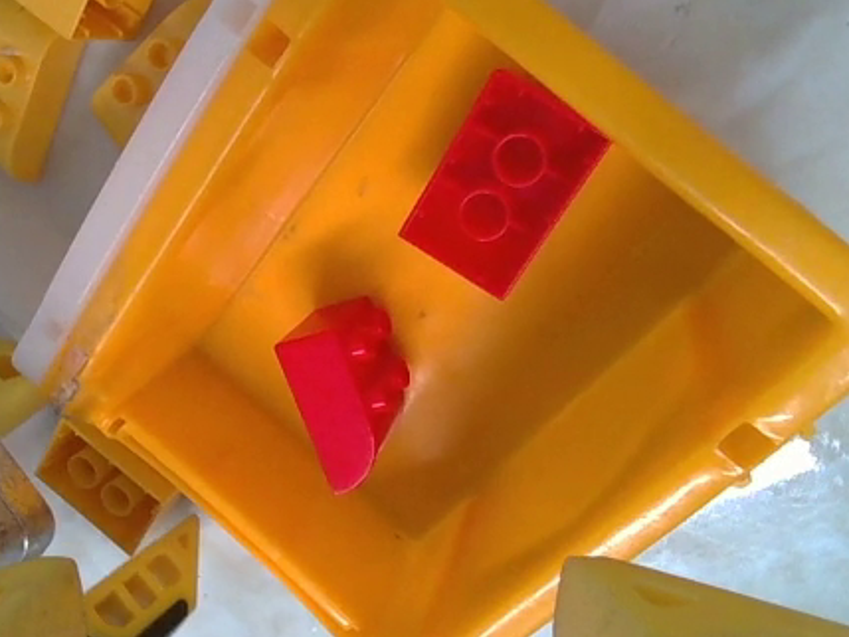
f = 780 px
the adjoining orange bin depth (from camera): 19.4 centimetres
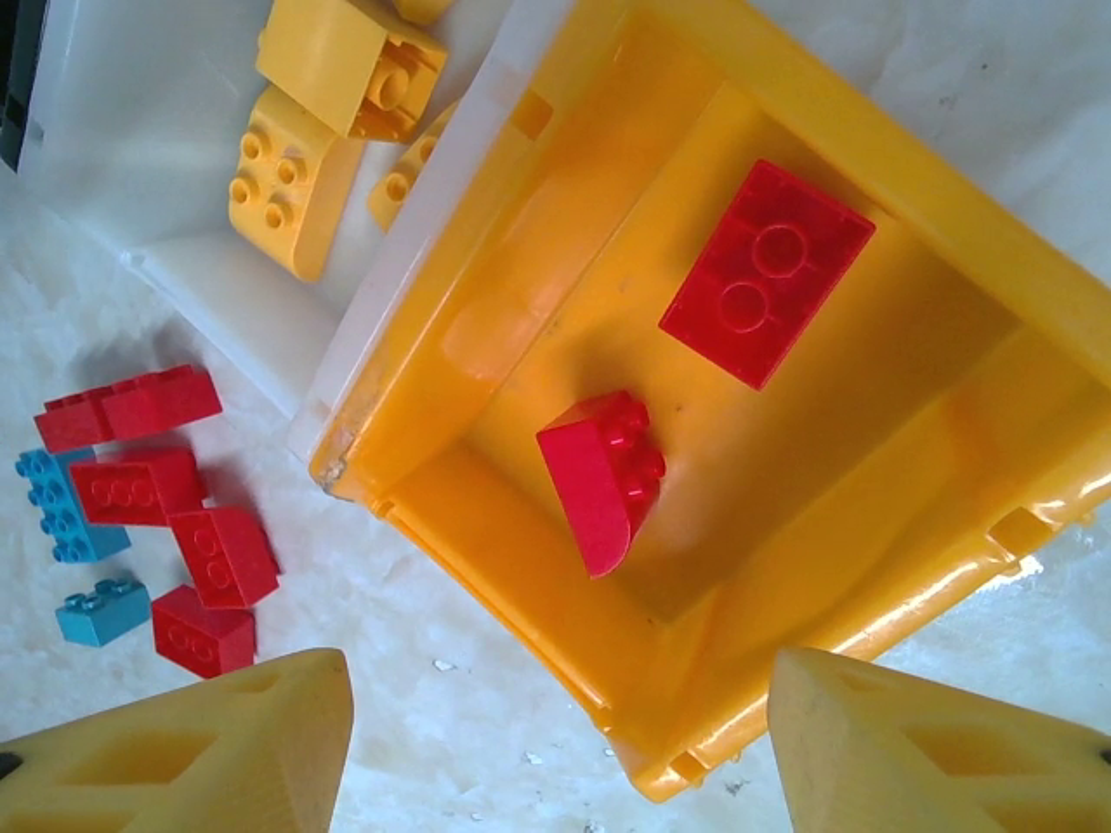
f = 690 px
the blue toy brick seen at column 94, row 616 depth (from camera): 35.1 centimetres
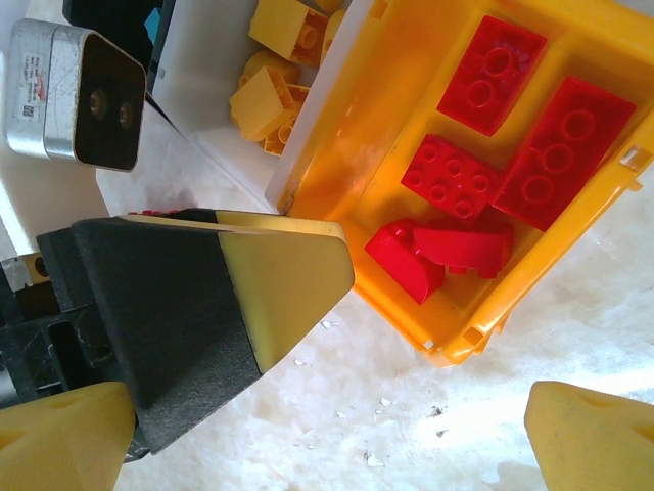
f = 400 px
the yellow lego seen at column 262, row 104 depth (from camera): 25.8 centimetres
